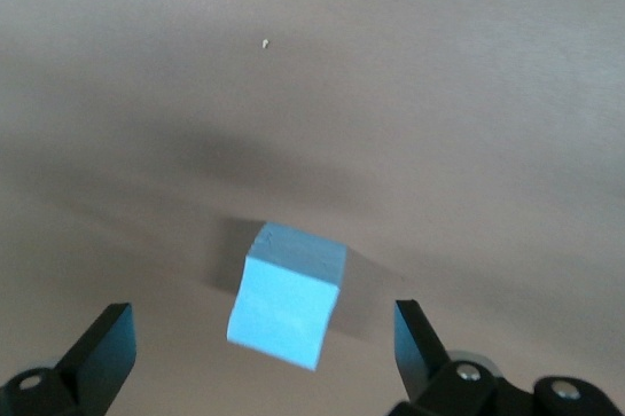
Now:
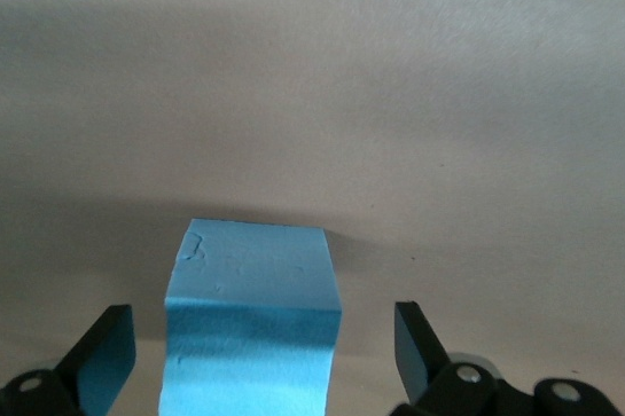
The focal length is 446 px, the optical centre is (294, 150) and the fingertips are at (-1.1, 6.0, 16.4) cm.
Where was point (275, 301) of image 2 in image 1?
[304, 273]
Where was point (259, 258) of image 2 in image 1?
[301, 251]
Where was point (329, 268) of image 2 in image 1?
[341, 266]
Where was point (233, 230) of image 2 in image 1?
[290, 234]
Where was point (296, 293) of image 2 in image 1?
[317, 273]
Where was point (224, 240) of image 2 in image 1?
[283, 237]
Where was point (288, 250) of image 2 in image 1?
[320, 251]
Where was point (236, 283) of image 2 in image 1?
[284, 260]
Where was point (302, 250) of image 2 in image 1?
[329, 253]
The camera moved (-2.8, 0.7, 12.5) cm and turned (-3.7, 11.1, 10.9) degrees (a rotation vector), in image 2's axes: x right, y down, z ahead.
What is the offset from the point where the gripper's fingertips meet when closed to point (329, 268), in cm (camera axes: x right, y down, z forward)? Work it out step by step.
In image 1: (341, 266)
Lens distortion: small
With the camera's turn undone = (341, 266) rotated by (3.7, -11.1, -10.9) degrees = (273, 233)
Shift in x = 273 - 329 = -56 px
Pixels from centre = 273 - 294 = -21 px
Depth = (focal length * move right - pixels from centre * move ahead) / shift = (446 * (-2.8) - (-21) * 12.5) / (-56) = (-1248.8 - (-262.5)) / (-56) = -986.3 / (-56) = 17.6 cm
Right of the camera = (x - centre x) * depth / focal length = (329 - 294) * 17.6 / 446 = 1.4 cm
Down from the camera = (y - centre y) * depth / focal length = (268 - 150) * 17.6 / 446 = 4.7 cm
From the fingertips = (right, down, depth) - fingertips = (1.4, 4.7, 17.6) - (-1.1, 6.0, 16.4) = (2.5, -1.3, 1.2) cm
Between the fingers? maybe
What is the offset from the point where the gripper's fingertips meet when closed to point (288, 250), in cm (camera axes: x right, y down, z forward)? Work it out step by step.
In image 1: (320, 251)
Lens distortion: small
With the camera's turn undone = (320, 251) rotated by (3.7, -11.1, -10.9) degrees = (250, 223)
Shift in x = 250 - 288 = -38 px
Pixels from centre = 250 - 294 = -44 px
Depth = (focal length * move right - pixels from centre * move ahead) / shift = (446 * (-2.8) - (-44) * 12.5) / (-38) = (-1248.8 - (-550)) / (-38) = -698.8 / (-38) = 18.4 cm
Right of the camera = (x - centre x) * depth / focal length = (288 - 294) * 18.4 / 446 = -0.2 cm
Down from the camera = (y - centre y) * depth / focal length = (250 - 150) * 18.4 / 446 = 4.1 cm
From the fingertips = (right, down, depth) - fingertips = (-0.2, 4.1, 18.4) - (-1.1, 6.0, 16.4) = (0.9, -1.9, 2.0) cm
Between the fingers? no
